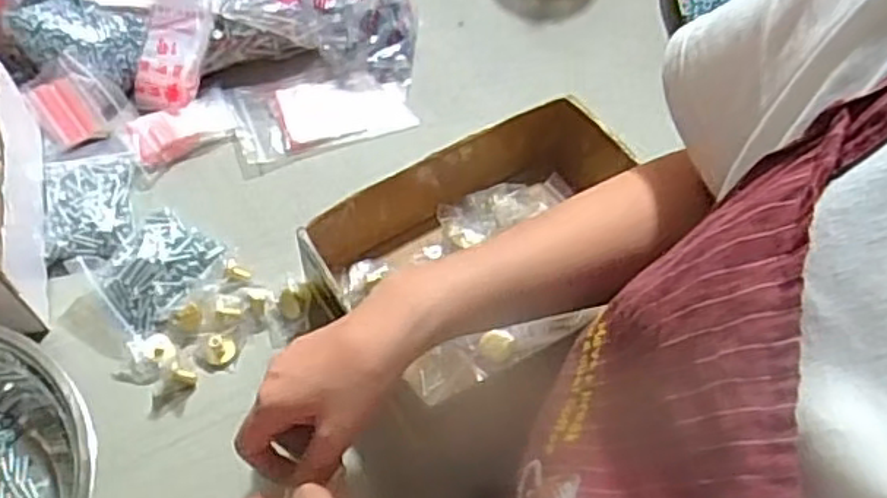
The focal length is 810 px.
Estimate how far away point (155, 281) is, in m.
0.636
